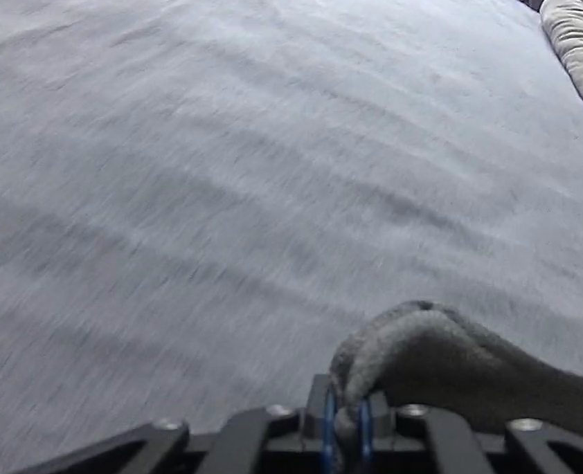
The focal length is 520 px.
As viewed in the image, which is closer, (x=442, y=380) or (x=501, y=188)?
(x=442, y=380)

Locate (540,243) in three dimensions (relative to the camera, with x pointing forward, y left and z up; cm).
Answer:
(38.9, -20.3, -0.4)

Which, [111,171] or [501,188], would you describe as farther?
[501,188]

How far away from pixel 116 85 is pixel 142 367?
222 mm

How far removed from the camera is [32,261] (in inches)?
8.85

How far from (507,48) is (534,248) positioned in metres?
0.584

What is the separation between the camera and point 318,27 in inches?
21.59

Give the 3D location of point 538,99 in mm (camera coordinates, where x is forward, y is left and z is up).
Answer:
(666, -350, 204)

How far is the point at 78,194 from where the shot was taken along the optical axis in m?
0.263

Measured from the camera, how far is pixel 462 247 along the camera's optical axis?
0.344m

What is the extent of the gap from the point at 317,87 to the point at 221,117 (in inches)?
4.73

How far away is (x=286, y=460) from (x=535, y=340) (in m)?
0.262

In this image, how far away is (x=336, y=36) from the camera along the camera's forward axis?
21.56 inches

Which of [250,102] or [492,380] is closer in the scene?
[492,380]

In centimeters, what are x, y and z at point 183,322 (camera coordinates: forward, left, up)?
(23.1, 5.0, -3.8)

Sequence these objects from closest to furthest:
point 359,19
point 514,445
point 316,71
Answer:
point 514,445 → point 316,71 → point 359,19

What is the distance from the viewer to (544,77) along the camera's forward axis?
773mm

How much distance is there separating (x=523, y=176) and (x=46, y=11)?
0.475 metres

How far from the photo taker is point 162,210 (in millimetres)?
274

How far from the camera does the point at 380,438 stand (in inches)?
3.93

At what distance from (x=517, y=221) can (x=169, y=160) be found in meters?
0.280

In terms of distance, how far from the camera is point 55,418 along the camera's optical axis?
18.0 cm

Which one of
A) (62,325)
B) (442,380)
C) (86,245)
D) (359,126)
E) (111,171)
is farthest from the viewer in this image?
(359,126)
